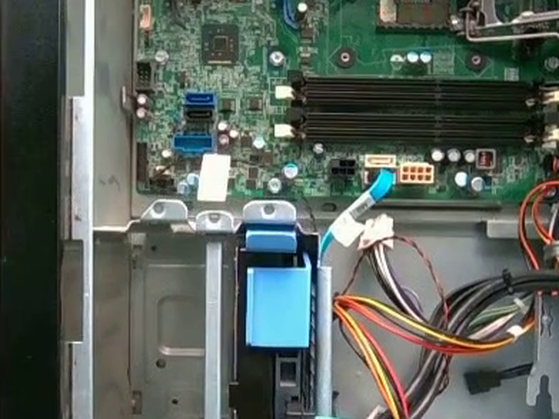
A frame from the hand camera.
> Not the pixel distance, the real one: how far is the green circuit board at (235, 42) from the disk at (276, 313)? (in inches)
7.7 inches.
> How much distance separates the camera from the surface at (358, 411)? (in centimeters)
33.7 centimeters.
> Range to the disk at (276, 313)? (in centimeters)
18.3 centimeters.
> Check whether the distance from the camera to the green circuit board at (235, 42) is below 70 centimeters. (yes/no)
Yes.
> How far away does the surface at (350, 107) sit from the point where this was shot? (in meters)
0.325 meters.
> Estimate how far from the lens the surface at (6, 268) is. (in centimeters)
16.5 centimeters.
